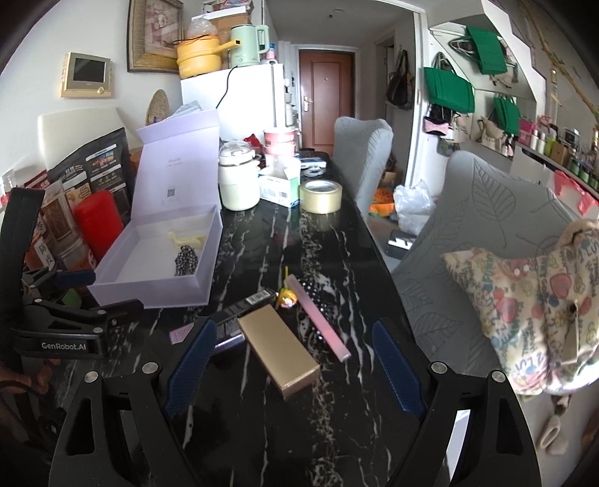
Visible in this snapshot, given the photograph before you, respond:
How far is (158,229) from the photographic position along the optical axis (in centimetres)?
46.3

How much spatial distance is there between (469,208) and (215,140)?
0.58 metres

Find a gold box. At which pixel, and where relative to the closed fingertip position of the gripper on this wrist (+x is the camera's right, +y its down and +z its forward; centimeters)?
(279,350), offset (-1.7, 6.1, 9.3)

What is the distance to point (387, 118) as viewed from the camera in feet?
8.18

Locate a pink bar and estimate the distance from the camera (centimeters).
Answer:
(318, 318), 26.4 centimeters

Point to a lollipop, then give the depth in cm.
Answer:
[286,298], 30.2 cm

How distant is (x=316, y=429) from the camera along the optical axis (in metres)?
0.18

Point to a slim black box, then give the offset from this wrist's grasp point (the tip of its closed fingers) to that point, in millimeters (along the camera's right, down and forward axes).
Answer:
[247,302], offset (-60, 21, 149)

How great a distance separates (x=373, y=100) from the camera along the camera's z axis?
8.322ft

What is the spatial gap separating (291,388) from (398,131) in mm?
2495

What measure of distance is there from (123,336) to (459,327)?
1.844ft

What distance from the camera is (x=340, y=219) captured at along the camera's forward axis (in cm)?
50.8

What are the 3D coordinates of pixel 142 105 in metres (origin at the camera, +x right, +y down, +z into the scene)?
(-0.634, -0.626, 0.648)

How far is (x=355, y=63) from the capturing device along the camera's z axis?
265.0 centimetres

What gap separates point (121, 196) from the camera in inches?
16.75

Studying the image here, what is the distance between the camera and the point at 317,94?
10.369 feet

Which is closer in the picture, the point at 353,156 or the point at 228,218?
the point at 228,218

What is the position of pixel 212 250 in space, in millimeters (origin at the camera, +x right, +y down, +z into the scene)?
(-145, -10, 387)

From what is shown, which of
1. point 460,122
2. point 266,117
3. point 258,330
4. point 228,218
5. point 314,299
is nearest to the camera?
point 258,330

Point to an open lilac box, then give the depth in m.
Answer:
(195, 277), 0.287 m

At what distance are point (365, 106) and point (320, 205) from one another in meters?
3.27

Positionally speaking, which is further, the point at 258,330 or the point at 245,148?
the point at 245,148

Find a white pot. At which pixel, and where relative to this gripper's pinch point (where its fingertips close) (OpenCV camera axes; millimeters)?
(238, 180), offset (-130, -208, 366)
